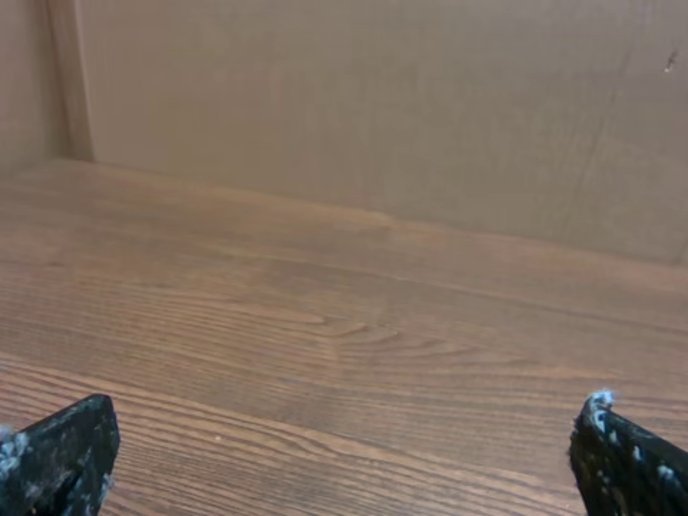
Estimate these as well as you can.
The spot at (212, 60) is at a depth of 597 millimetres.
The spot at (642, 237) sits 576 millimetres from the camera.
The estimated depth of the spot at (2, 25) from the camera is 584 millimetres.
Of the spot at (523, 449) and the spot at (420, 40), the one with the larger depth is the spot at (420, 40).
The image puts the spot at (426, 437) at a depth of 310 millimetres.
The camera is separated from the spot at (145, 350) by 359 millimetres.
